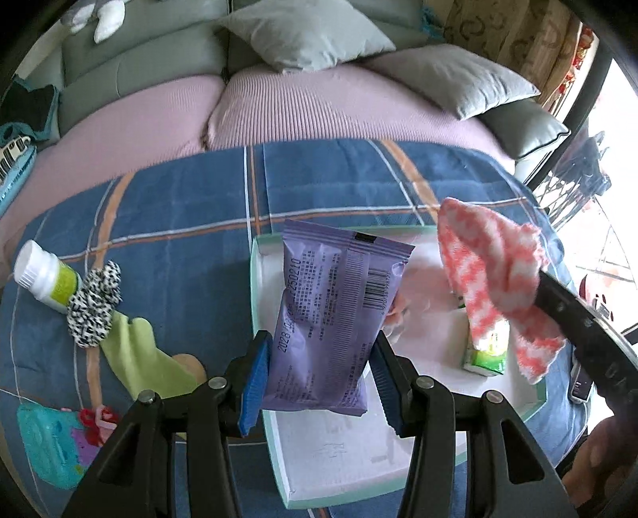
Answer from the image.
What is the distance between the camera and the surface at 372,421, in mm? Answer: About 174 mm from the camera.
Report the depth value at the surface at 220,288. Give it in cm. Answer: About 21.6 cm from the camera.
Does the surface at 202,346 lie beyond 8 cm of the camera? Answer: Yes
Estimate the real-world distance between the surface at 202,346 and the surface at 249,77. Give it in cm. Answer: About 68.0 cm.
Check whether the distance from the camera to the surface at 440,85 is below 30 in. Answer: Yes
